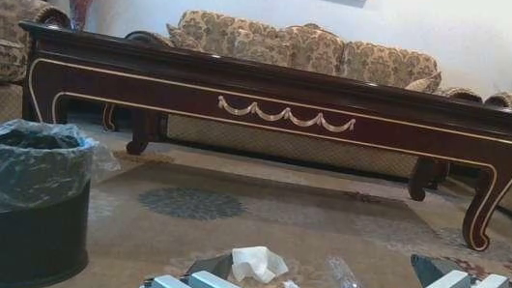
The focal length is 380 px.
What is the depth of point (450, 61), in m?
3.264
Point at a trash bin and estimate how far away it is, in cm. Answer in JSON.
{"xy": [45, 159], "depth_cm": 65.4}
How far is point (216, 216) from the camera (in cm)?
125.9
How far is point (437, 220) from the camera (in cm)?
168.0
